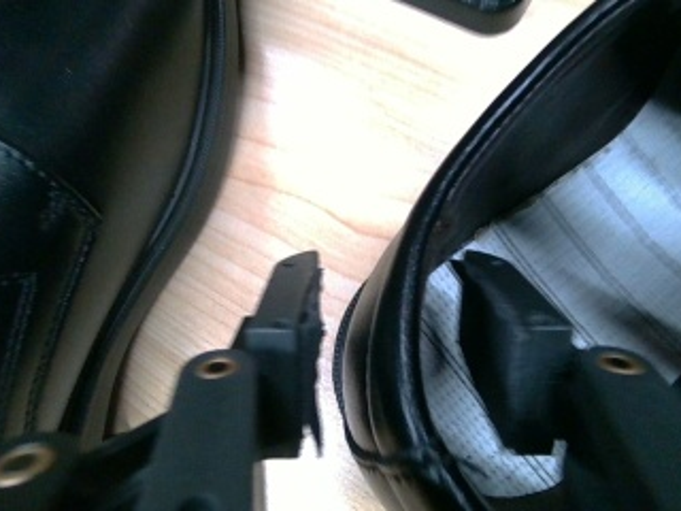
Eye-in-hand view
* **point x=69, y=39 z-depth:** 117 mm
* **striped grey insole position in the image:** x=637, y=201
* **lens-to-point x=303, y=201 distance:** 166 mm
